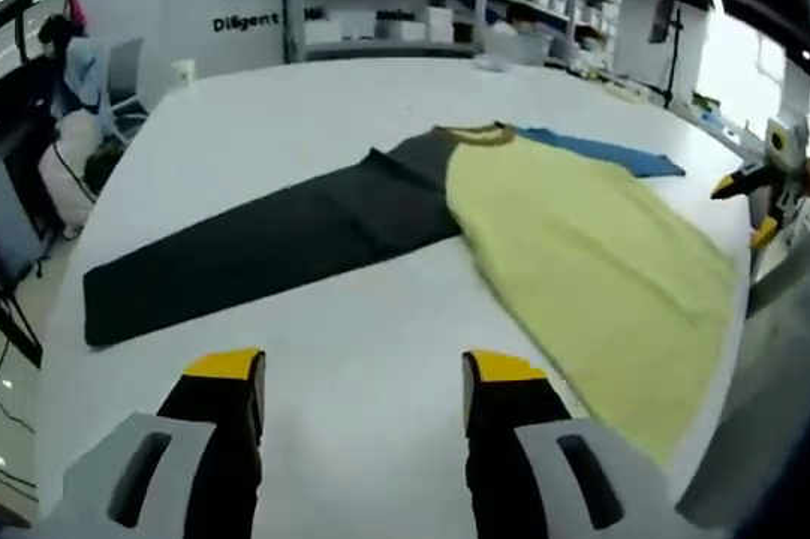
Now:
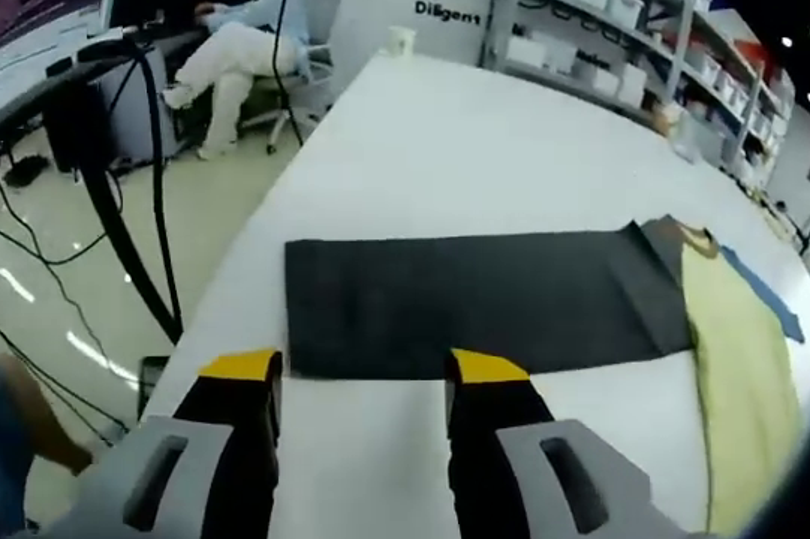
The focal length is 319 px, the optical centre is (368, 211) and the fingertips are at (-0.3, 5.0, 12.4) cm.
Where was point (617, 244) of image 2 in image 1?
[352, 176]
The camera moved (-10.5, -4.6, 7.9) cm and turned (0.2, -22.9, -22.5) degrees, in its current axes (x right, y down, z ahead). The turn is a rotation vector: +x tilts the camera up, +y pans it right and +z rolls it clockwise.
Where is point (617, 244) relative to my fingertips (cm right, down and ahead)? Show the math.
Same point in image 1: (352, 176)
Lens distortion: too large to triangulate
Depth ≈ 23.6 cm
Right of the camera ≈ 24.0 cm
Down from the camera ≈ 3.2 cm
From the fingertips = (right, down, depth) - fingertips = (24.0, 3.2, 23.6) - (-0.3, 5.0, 12.4) = (24.3, -1.8, 11.2) cm
If I closed now, would that point be between the fingertips? no
